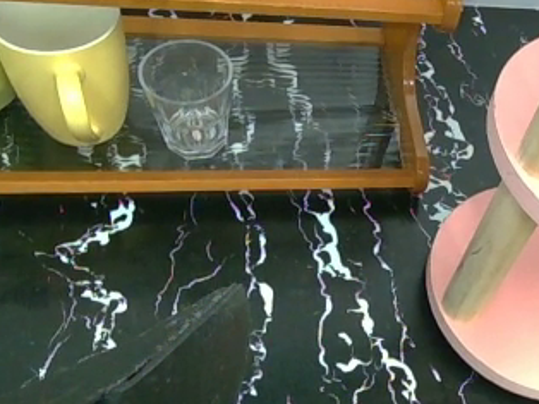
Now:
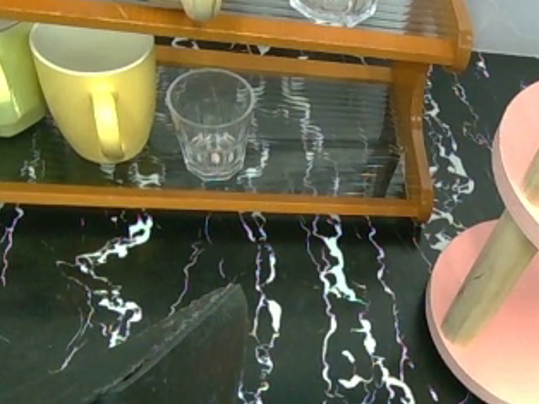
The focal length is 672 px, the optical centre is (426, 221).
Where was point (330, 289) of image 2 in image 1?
[324, 268]
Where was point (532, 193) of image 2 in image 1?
[529, 163]
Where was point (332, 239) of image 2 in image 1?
[324, 215]
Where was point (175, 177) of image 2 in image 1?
[157, 157]
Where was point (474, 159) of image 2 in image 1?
[473, 122]
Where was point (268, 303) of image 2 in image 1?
[259, 286]
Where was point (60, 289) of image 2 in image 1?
[40, 282]
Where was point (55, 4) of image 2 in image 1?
out of view
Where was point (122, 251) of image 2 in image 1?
[104, 239]
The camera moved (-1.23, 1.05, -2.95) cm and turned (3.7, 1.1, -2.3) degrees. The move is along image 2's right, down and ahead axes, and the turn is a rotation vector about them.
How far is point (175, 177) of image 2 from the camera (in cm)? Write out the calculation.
Match in image 1: (157, 157)
Lens distortion: small
Without the rotation = (157, 157) rotated by (-3.7, -1.1, 2.3) degrees = (145, 189)
Disparity in x = 145 − 175 = -30 px
Pixels from centre = 145 − 426 = -281 px
Depth = (focal length × move right − pixels from centre × move ahead) / disparity = (672 × (-1.23) − (-281) × (-2.95)) / (-30) = (-826.56 − 828.95) / (-30) = -1655.51 / (-30) = 55.2 cm
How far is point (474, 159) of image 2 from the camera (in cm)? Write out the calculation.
Match in image 1: (473, 122)
Lens distortion: small
Without the rotation = (473, 122) rotated by (-3.7, -1.1, 2.3) degrees = (463, 168)
Disparity in x = 463 − 474 = -11 px
Pixels from centre = 463 − 426 = 37 px
Depth = (focal length × move right − pixels from centre × move ahead) / disparity = (672 × (-1.23) − 37 × (-2.95)) / (-11) = (-826.56 − (-109.15)) / (-11) = -717.41 / (-11) = 65.2 cm
